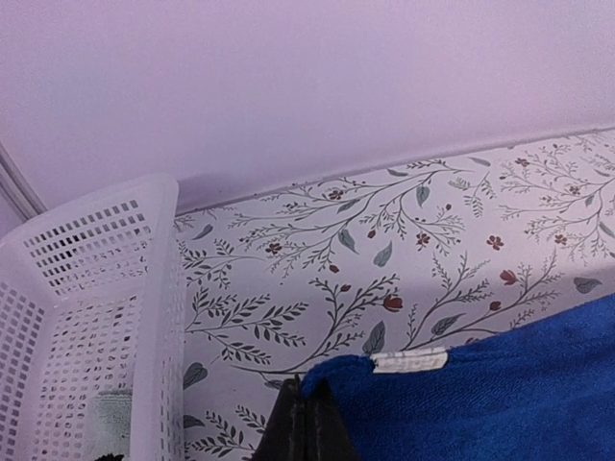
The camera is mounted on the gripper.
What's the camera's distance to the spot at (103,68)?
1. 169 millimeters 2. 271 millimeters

2.

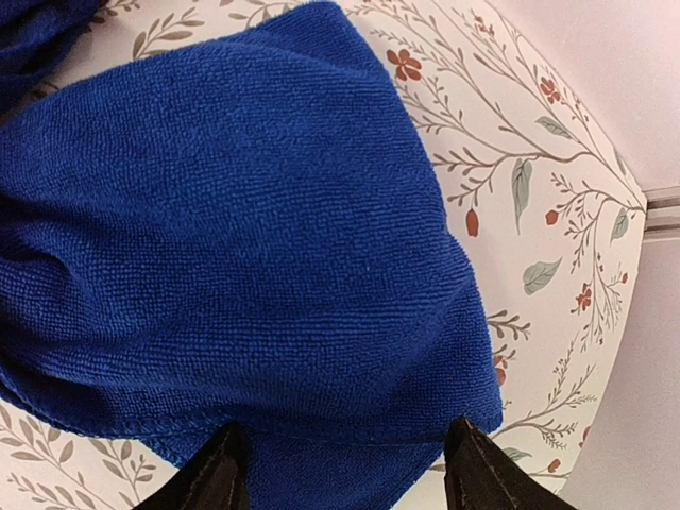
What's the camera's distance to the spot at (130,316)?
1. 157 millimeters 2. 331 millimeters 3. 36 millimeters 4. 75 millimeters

4.

